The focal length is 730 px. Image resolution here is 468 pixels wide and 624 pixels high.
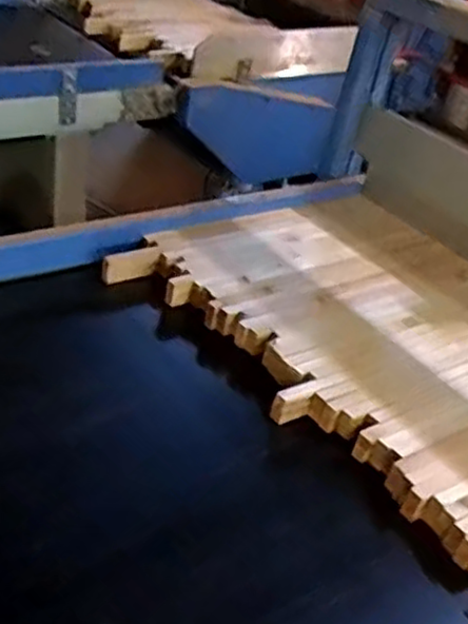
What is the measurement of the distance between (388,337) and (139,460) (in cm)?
44.3

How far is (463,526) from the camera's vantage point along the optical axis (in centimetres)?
79.3

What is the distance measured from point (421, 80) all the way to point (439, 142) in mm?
1138

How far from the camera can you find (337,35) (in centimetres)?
227.2

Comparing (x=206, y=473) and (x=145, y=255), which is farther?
(x=145, y=255)

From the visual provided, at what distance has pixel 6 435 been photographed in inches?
30.76

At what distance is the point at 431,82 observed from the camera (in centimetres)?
246.8

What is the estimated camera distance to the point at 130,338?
1015 mm

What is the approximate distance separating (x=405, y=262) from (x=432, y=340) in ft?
0.782

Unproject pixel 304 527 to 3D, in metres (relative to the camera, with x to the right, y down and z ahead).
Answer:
(0.077, 0.236, 0.793)

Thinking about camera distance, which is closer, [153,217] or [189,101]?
[153,217]

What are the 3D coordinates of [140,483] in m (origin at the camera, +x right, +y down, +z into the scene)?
(-0.100, 0.185, 0.769)

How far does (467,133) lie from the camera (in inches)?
99.22

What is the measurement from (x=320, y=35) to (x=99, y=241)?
4.439 feet

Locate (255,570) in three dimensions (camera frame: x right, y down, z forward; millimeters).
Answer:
(23, 264, 727)

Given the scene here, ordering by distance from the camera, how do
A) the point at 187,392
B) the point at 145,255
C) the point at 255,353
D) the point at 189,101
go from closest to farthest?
the point at 187,392, the point at 255,353, the point at 145,255, the point at 189,101

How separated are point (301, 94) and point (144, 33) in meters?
0.509

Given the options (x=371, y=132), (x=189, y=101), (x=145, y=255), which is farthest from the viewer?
(x=189, y=101)

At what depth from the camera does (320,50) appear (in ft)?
7.425

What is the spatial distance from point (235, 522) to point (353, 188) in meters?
0.861

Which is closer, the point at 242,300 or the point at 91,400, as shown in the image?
the point at 91,400

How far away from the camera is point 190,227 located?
1243 millimetres

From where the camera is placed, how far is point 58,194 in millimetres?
1915
